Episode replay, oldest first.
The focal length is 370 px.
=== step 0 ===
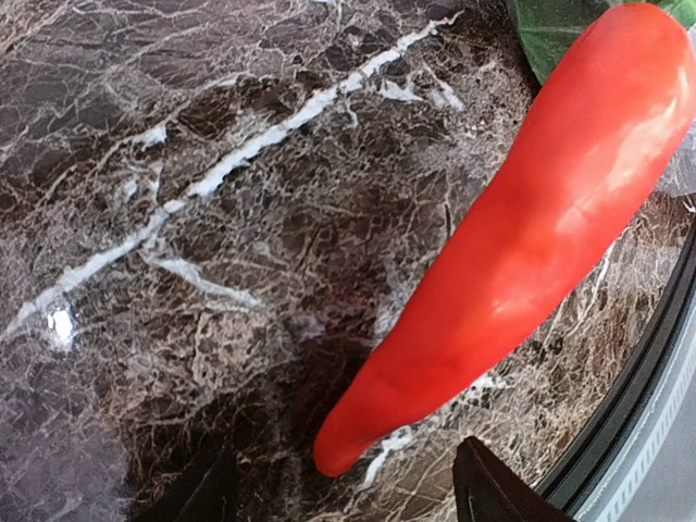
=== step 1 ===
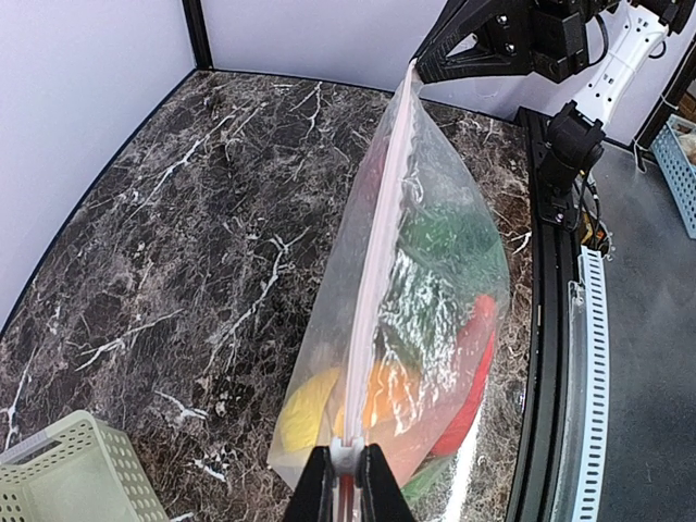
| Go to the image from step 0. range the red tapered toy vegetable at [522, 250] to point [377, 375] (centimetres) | 4.8 |
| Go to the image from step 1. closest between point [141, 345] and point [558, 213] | point [141, 345] |
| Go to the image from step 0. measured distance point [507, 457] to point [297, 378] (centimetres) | 11.0 |
